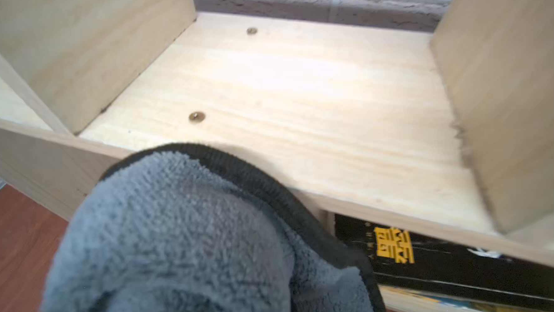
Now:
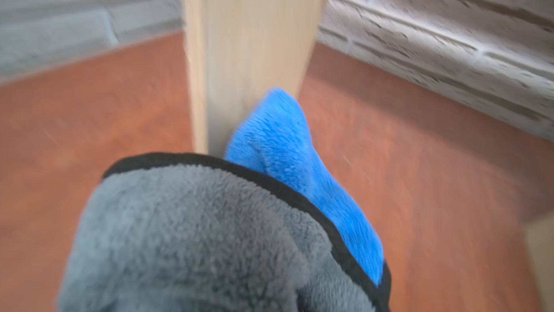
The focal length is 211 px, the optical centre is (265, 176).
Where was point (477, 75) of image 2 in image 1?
hidden
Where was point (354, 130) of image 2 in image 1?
hidden
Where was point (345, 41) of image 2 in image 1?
hidden
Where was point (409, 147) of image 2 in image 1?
hidden
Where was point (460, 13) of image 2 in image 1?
hidden
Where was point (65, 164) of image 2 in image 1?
[16, 249]
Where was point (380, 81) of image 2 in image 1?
hidden
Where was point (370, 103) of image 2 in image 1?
hidden
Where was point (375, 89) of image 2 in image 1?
hidden
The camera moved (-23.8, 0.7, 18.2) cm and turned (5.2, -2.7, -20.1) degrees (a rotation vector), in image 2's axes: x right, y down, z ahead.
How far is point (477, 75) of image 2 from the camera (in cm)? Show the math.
Match in image 1: hidden, so can't triangulate
Estimated depth ≈ 32.5 cm
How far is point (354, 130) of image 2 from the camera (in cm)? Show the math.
Match in image 1: hidden, so can't triangulate
Estimated depth ≈ 24.4 cm
